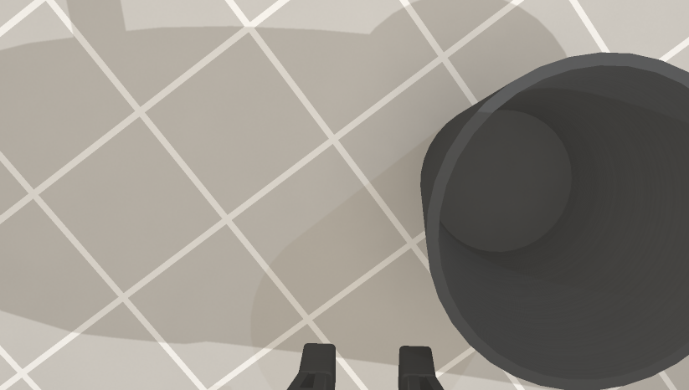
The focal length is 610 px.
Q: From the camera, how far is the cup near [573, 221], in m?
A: Roughly 0.224 m
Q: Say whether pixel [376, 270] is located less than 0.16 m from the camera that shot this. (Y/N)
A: N
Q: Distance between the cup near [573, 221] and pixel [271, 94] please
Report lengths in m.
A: Roughly 0.120 m
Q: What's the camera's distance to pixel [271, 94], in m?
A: Roughly 0.223 m
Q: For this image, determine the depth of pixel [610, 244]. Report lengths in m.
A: Roughly 0.201 m
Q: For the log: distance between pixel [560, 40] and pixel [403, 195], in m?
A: Roughly 0.081 m
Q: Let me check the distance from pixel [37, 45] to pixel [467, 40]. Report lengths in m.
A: Roughly 0.154 m
